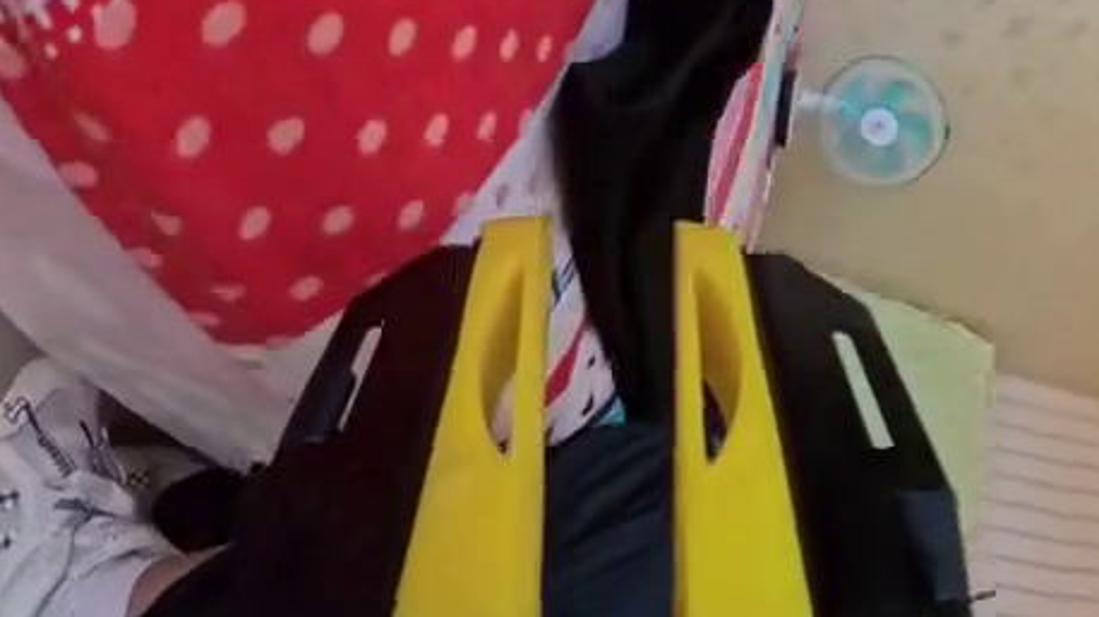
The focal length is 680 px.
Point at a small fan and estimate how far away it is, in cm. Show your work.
Position in the image: (879, 116)
Edges: (844, 67), (916, 181)
Span in pixels = √((916 − 844)² + (181 − 67)²) = 135 px
Real span ≈ 35.2 cm
Depth = focal length × real span / span in pixels = 680 × 35.2 / 135 = 177.3 cm
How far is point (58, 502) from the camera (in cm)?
33.2
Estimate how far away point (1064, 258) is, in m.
2.122
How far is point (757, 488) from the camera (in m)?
0.077
